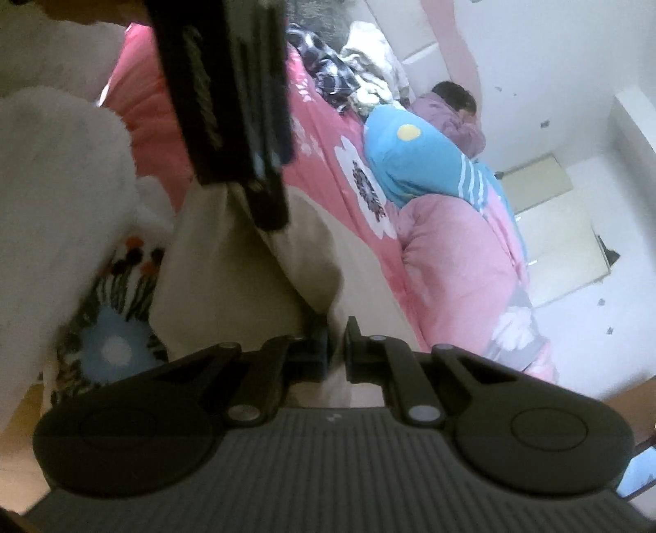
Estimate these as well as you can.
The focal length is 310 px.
* **closer to viewer the surface at (342,69) vs the surface at (355,196):** the surface at (355,196)
* **closer to viewer the surface at (299,499) vs the surface at (472,312):** the surface at (299,499)
* **closer to viewer the surface at (258,291) vs the surface at (517,285):** the surface at (258,291)
* **the surface at (165,224) camera depth:** 16cm
* **the surface at (472,312)–the surface at (299,499) distance:** 59cm
* **true distance the surface at (342,69) to the surface at (355,196):** 34cm
* **est. distance the surface at (165,224) to the surface at (517,285):** 68cm
